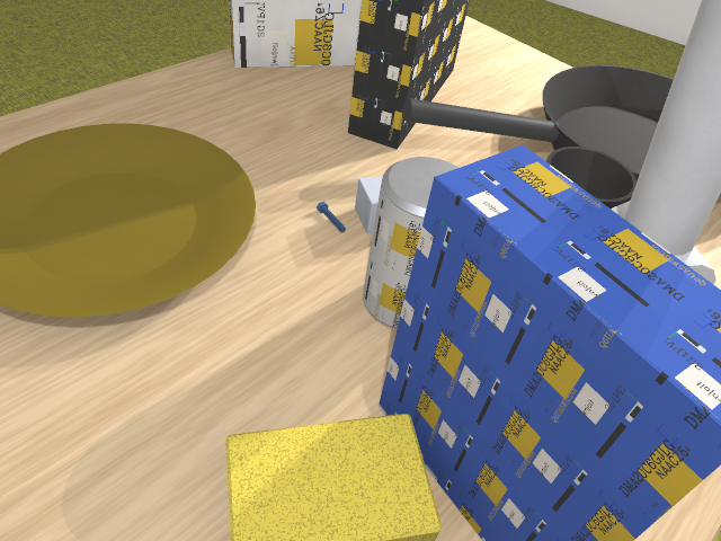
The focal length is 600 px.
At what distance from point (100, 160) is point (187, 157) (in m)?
0.079

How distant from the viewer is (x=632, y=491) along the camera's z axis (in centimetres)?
24.4

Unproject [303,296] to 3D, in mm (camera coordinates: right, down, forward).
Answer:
(-46, 21, 484)

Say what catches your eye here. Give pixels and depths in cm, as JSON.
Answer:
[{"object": "plate", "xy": [116, 218], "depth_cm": 51.8}]

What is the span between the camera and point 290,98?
69.2 cm

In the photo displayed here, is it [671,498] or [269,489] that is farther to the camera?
[269,489]

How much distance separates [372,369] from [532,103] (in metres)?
0.461

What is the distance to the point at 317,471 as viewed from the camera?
0.347m

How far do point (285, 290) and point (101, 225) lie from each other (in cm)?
16.9

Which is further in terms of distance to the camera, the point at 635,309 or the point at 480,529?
the point at 480,529

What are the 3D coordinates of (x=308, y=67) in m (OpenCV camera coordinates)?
(-0.065, -0.253, 0.748)

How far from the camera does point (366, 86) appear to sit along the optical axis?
608mm

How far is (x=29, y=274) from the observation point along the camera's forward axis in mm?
459

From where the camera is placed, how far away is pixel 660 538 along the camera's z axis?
37.7 cm

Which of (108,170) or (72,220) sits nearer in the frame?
(72,220)

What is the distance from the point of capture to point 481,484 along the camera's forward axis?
0.340m

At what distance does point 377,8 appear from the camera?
55.2 cm

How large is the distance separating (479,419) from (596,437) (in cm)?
7.8
